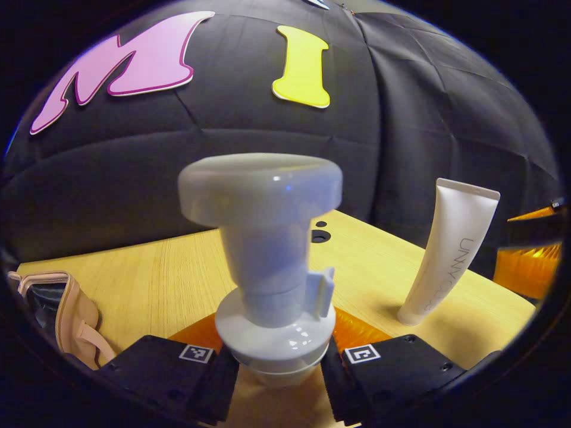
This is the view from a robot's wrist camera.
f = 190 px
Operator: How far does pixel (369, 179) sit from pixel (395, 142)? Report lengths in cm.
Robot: 17.1
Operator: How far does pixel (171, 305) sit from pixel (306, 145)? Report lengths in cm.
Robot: 41.5
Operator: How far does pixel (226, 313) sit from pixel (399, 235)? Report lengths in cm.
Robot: 66.3
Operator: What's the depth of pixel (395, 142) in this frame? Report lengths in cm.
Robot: 50.1
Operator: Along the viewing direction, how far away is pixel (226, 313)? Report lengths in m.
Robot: 0.080
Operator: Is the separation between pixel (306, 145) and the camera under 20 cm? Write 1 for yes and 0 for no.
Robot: 0
